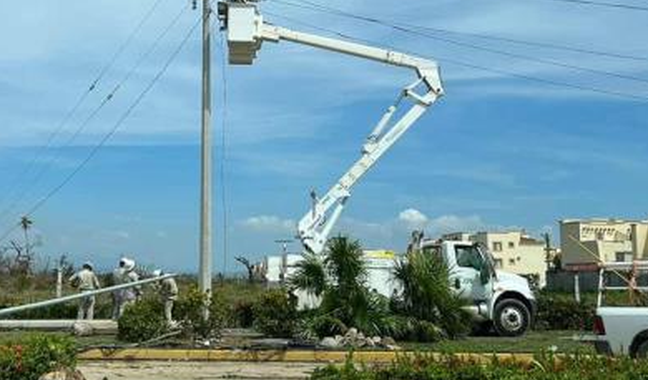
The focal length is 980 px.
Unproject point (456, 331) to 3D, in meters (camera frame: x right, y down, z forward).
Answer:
(2.77, 2.98, 21.39)

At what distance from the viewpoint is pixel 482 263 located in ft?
78.2

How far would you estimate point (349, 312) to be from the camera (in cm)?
1952

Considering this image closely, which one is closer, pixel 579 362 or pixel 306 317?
pixel 579 362

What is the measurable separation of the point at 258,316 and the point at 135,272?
13.5 ft

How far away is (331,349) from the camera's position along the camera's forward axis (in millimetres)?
18348

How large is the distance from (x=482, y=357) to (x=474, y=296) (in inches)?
568

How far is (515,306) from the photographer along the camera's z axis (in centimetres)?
2375

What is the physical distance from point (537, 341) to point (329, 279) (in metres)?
5.05

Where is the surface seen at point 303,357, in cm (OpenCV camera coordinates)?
(-39, 298, 1770)

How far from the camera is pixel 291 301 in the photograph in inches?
837

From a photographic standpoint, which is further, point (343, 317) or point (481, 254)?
point (481, 254)

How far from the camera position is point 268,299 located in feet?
71.1

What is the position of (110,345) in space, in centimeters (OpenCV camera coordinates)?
(-409, 299, 1859)

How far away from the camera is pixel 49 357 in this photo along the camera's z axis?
9.08 meters

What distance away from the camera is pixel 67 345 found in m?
9.24

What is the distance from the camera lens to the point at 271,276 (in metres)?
28.0

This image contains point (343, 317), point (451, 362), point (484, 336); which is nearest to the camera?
point (451, 362)

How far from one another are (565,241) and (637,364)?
238 feet

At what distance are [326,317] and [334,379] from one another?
428 inches

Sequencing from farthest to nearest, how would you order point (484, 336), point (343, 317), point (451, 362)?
point (484, 336) → point (343, 317) → point (451, 362)

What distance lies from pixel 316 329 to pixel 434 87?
9050mm

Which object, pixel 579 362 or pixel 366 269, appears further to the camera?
pixel 366 269
